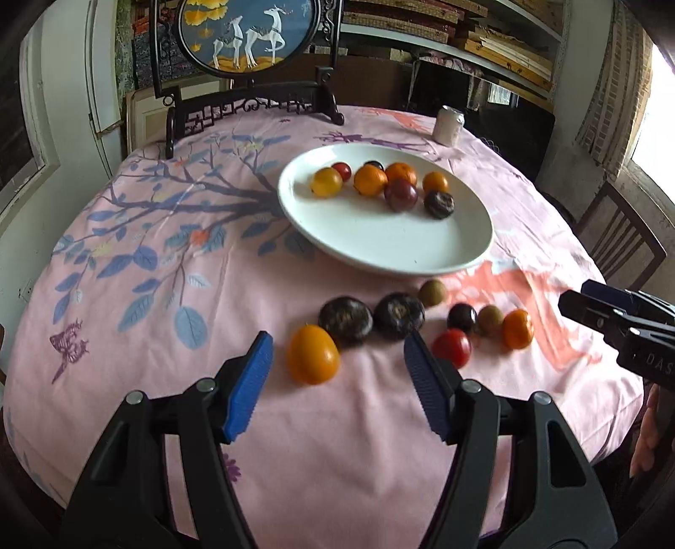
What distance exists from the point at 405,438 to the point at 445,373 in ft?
0.324

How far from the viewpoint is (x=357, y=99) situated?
41.57 inches

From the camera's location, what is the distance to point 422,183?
1.062 feet

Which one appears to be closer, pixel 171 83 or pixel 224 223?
pixel 224 223

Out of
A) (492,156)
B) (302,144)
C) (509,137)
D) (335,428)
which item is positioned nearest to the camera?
(335,428)

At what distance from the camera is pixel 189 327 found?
182 millimetres

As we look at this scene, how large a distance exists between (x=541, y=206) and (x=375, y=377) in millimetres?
472

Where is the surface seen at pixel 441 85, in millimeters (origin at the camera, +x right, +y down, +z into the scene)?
(1139, -1984, 2153)

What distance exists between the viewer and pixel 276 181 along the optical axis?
1.084ft

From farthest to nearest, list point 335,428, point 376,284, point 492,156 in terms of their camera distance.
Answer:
point 492,156, point 376,284, point 335,428

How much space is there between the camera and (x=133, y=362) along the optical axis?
0.494 ft

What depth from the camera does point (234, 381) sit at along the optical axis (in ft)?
0.256

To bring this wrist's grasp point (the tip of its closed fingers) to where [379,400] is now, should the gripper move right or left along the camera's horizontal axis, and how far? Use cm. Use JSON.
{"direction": "right", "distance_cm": 3.0}

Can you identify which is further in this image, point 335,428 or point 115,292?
point 115,292

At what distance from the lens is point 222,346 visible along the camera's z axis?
17.7cm

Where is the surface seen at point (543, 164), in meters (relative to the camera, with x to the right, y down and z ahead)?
(1.296, -0.652, 1.149)

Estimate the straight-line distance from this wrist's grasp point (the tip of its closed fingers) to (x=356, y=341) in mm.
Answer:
54

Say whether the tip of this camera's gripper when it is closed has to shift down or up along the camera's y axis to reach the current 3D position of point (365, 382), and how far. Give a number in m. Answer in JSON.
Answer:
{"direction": "down", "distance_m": 0.048}

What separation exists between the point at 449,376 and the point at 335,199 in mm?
255

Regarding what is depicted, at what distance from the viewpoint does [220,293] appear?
20.8cm

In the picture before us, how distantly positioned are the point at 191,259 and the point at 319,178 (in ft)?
0.540

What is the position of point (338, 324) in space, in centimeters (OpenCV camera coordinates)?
(0.1, 4.0, 18.2)

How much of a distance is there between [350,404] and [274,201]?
239 mm

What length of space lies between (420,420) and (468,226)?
0.756ft

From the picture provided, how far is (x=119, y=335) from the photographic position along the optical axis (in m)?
0.162

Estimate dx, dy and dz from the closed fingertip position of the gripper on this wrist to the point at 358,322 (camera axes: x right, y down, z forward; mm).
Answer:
(16, 5, 55)

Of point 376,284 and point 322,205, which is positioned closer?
point 376,284
